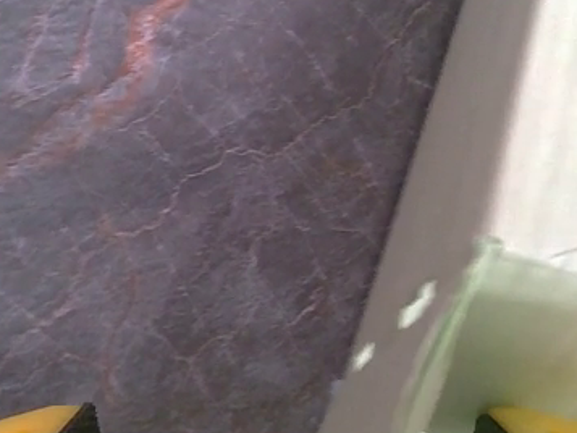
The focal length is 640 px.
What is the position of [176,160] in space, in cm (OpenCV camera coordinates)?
(-2.9, -1.4, 16.3)

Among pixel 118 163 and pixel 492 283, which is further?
pixel 118 163

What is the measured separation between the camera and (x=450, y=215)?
88 mm

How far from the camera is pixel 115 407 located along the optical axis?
0.141 m

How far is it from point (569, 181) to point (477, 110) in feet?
0.083

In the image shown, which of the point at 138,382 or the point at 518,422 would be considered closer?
the point at 518,422

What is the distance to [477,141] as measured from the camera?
88 mm

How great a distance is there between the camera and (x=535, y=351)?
3.13 inches

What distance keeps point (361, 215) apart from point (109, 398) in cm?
8.3

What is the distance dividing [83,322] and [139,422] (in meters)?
0.026

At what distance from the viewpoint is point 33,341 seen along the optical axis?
0.138m

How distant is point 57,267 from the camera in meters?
0.144

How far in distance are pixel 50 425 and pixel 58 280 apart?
0.067m

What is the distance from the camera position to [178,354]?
0.150 m

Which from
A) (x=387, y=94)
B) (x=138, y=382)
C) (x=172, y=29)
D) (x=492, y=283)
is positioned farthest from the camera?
(x=387, y=94)

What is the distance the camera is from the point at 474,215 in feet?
0.251

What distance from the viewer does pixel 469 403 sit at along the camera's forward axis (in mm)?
91

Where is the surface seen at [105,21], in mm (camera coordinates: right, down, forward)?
(-48, -51, 165)

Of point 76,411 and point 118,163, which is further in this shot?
point 118,163

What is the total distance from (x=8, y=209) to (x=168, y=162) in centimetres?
4.0

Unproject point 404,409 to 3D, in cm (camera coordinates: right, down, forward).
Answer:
(1.4, 2.2, 7.5)

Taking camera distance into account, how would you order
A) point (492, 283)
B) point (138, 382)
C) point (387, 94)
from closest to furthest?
point (492, 283) → point (138, 382) → point (387, 94)
